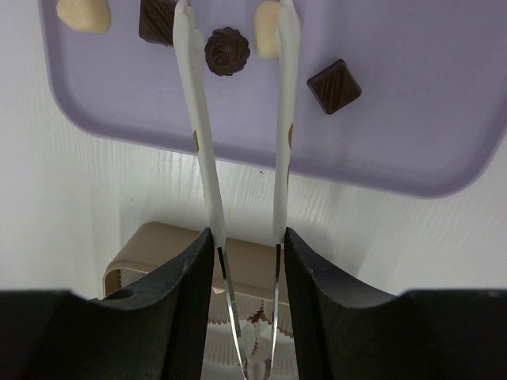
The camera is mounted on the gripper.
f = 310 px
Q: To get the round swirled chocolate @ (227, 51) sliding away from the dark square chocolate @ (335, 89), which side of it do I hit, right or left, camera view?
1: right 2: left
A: 1: right
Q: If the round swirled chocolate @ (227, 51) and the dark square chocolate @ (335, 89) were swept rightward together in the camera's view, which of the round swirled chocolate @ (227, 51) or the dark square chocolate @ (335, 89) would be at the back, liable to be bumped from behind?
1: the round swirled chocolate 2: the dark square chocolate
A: 1: the round swirled chocolate
